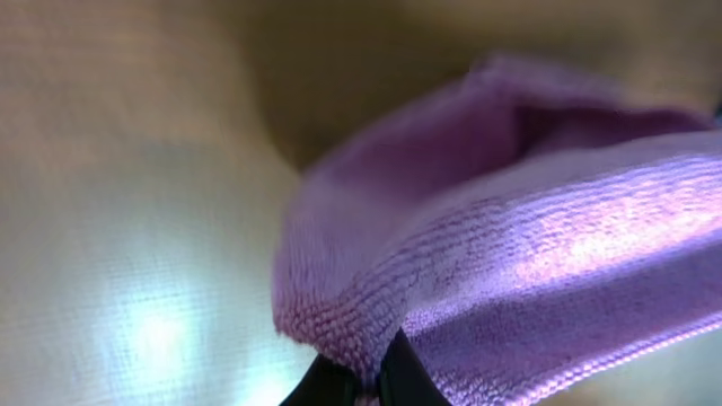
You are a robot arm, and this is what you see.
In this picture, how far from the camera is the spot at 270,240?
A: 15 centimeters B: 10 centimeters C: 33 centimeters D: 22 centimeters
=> D
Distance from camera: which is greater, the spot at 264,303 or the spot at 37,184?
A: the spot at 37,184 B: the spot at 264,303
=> B
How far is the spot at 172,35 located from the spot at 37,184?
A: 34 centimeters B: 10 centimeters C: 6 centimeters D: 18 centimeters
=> B
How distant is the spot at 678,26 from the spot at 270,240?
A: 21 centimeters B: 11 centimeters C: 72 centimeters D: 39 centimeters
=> D
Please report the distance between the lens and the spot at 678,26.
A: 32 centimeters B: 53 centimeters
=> A
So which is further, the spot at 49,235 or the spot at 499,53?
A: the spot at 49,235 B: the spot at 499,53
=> B
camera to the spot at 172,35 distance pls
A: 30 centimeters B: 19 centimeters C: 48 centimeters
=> B
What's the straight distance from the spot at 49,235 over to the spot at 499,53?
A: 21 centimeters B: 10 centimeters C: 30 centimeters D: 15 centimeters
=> C
